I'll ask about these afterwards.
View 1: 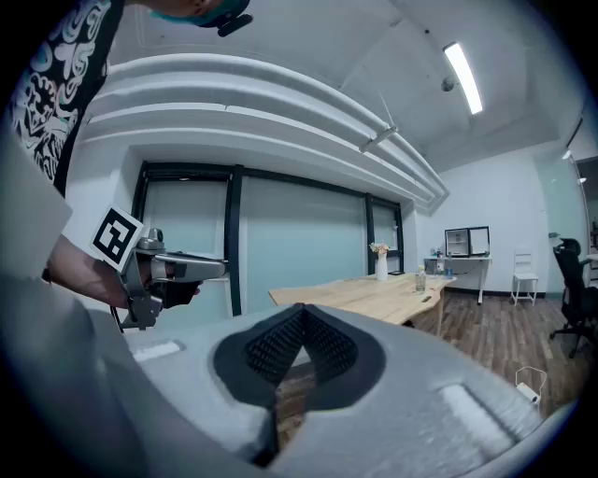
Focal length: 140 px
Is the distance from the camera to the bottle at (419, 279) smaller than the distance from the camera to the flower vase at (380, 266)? Yes
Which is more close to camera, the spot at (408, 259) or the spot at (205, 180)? The spot at (205, 180)
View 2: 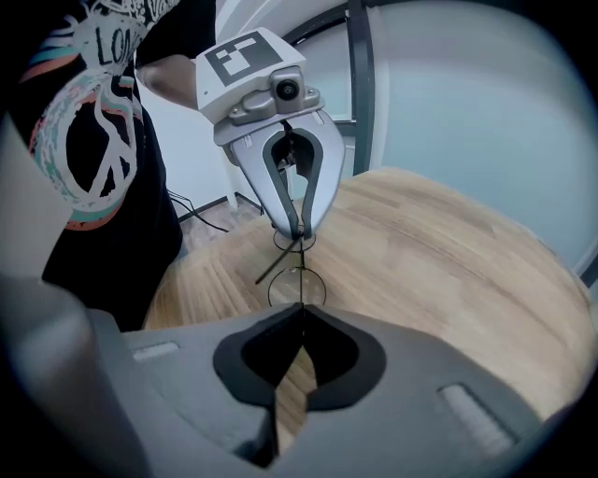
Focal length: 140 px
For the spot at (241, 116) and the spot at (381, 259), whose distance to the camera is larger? The spot at (381, 259)
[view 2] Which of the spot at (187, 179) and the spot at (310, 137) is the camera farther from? The spot at (187, 179)
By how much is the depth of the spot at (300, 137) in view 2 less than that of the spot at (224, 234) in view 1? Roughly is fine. 43 inches
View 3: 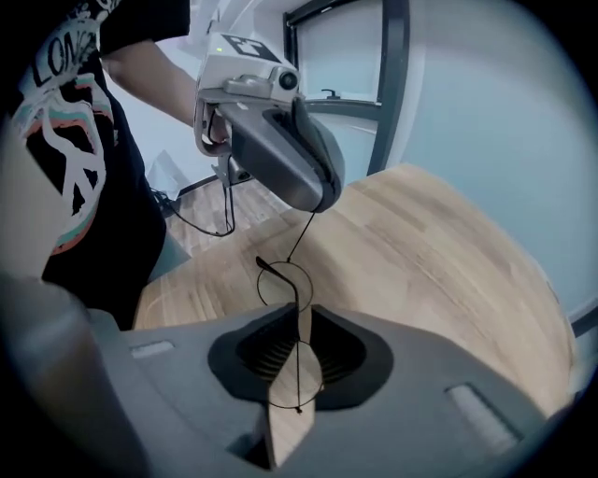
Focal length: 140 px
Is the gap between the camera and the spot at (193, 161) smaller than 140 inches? Yes
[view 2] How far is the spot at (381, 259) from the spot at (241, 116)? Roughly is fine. 8 inches
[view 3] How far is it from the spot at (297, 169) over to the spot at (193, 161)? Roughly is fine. 90 inches
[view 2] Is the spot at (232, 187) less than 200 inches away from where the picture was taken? Yes
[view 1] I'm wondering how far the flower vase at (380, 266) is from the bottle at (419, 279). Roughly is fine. 18 inches
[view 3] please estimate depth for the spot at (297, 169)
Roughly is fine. 3 inches
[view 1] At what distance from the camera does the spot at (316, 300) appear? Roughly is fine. 31 inches
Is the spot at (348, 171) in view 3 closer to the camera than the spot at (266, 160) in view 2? No
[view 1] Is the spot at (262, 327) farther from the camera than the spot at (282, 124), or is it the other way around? The spot at (282, 124)
